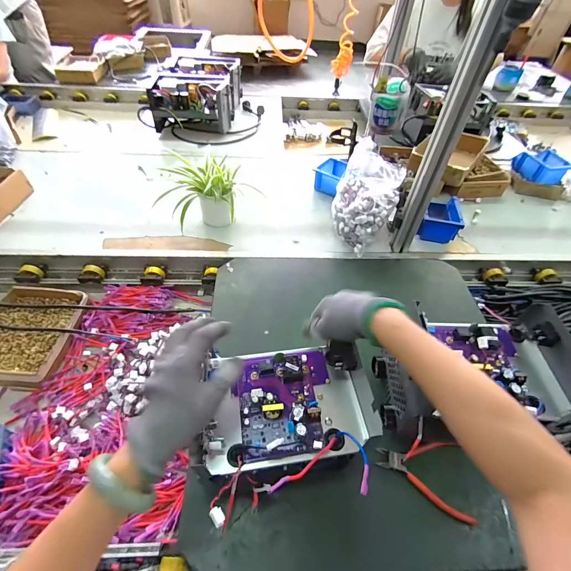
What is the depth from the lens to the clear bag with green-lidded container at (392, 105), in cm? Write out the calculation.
Edge pixels: (393, 75), (383, 134)
Actual size across the view ≈ 10.3 cm
Apparent size = √((393 - 383)² + (134 - 75)²) = 60 px
Focal length ≈ 320 px
Depth = focal length · actual size / apparent size = 320 · 10.3 / 60 = 54.9 cm
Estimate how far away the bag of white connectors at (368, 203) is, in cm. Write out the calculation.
Edge pixels: (399, 164), (355, 253)
Actual size across the view ≈ 25.2 cm
Apparent size = √((399 - 355)² + (253 - 164)²) = 99 px
Depth = focal length · actual size / apparent size = 320 · 25.2 / 99 = 81.5 cm
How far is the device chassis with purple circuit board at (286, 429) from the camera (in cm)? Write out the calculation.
Edge pixels: (199, 440), (374, 413)
Actual size across the view ≈ 22.7 cm
Apparent size = √((374 - 199)² + (440 - 413)²) = 177 px
Depth = focal length · actual size / apparent size = 320 · 22.7 / 177 = 41.0 cm
